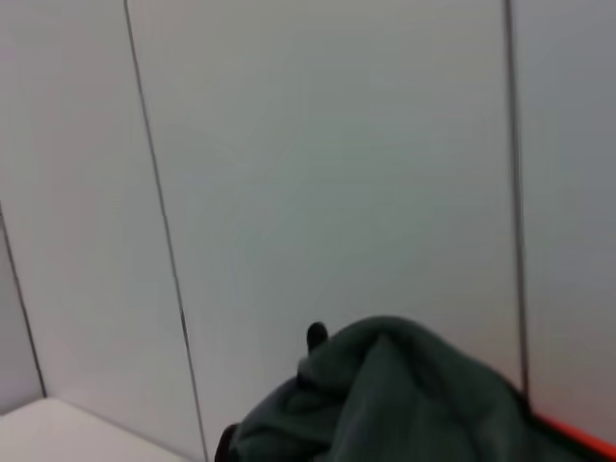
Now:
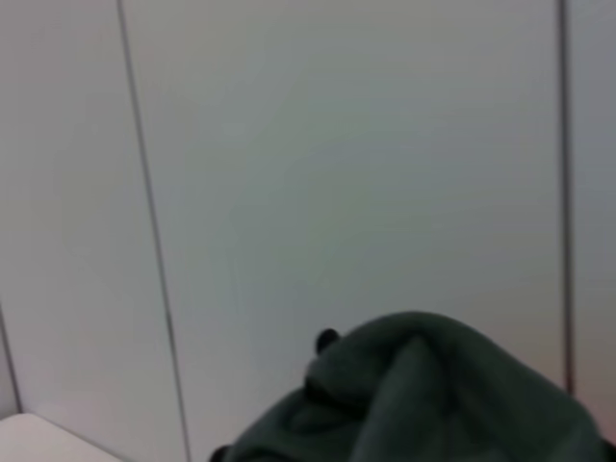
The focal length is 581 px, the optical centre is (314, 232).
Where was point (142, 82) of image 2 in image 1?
[155, 107]
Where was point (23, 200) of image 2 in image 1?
[46, 206]
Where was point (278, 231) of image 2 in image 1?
[278, 242]
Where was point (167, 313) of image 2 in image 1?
[181, 310]
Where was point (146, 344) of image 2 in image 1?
[162, 337]
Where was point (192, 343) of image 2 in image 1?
[204, 336]
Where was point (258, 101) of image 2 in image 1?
[259, 129]
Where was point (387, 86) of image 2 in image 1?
[368, 123]
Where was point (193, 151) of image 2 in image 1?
[202, 169]
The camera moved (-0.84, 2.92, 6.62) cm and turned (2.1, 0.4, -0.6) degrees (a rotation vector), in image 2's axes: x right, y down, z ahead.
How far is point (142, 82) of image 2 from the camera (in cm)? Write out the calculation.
Match in image 1: (155, 107)
Lens distortion: small
Without the rotation = (155, 107) rotated by (-2.1, -0.4, 0.6) degrees = (153, 127)
Disparity in y = 127 - 82 = 45 px
Pixels from centre = 127 - 232 = -105 px
Depth = (focal length × move down - pixels from centre × move ahead) / disparity = (581 × 2.92 - (-105) × 6.62) / 45 = (1696.52 - (-695.1)) / 45 = 2391.62 / 45 = 53.1 cm
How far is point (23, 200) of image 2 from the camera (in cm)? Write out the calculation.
Match in image 1: (46, 206)
Lens distortion: small
Without the rotation = (46, 206) rotated by (-2.1, -0.4, 0.6) degrees = (42, 224)
Disparity in y = 224 - 200 = 24 px
Pixels from centre = 224 - 232 = -8 px
Depth = (focal length × move down - pixels from centre × move ahead) / disparity = (581 × 2.92 - (-8) × 6.62) / 24 = (1696.52 - (-52.96)) / 24 = 1749.48 / 24 = 72.9 cm
